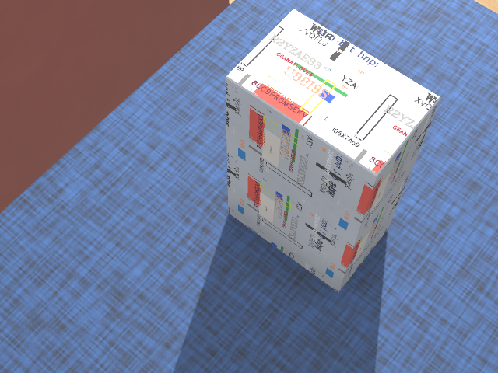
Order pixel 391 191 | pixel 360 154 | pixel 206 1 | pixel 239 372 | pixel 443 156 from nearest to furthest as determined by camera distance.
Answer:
1. pixel 360 154
2. pixel 391 191
3. pixel 239 372
4. pixel 443 156
5. pixel 206 1

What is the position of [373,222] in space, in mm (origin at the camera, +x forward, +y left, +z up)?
(462, -75, -22)

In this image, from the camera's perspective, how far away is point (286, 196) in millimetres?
464

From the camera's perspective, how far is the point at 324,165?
40.5 cm

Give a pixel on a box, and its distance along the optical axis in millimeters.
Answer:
(320, 145), 392 millimeters

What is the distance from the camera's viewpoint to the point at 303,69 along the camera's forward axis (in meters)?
0.408

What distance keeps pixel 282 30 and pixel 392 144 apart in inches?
3.56

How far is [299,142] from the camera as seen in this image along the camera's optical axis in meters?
0.404

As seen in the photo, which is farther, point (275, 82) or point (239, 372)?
point (239, 372)

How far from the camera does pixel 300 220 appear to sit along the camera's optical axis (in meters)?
0.475

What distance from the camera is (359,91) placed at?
0.402m

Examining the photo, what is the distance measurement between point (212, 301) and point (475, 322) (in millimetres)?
176

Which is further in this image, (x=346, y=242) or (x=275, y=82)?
(x=346, y=242)

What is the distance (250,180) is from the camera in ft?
1.579

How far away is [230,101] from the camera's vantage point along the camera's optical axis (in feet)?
1.382

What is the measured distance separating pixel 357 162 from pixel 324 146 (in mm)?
20

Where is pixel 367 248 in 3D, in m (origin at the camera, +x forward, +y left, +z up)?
(0.511, -0.079, -0.041)

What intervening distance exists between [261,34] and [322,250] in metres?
0.218
